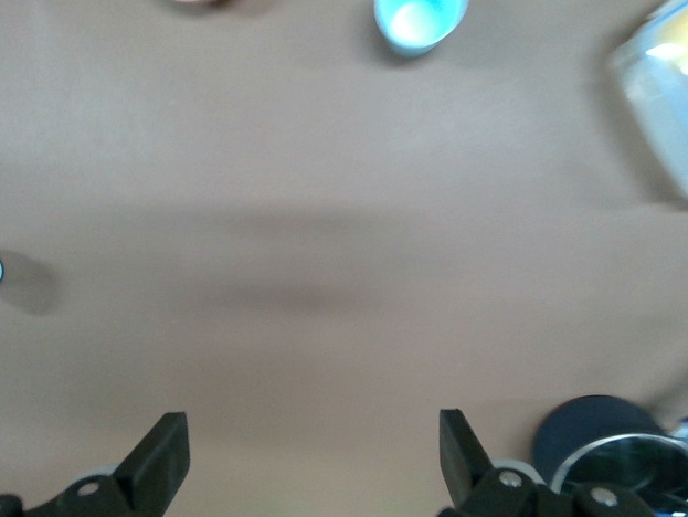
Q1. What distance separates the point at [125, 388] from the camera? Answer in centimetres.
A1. The point at [125, 388] has a depth from the camera of 59.8 centimetres.

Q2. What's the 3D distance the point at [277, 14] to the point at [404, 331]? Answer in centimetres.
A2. Going straight from the point at [277, 14] to the point at [404, 331] covers 39.5 centimetres.

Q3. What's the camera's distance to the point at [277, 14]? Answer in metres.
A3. The point at [277, 14] has a depth from the camera of 0.468 metres.

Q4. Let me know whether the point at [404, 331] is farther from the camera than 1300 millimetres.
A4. no

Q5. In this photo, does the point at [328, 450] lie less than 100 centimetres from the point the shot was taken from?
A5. yes

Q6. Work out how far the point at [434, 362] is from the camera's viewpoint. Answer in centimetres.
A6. Seen from the camera, the point at [434, 362] lies at a depth of 54.0 centimetres.

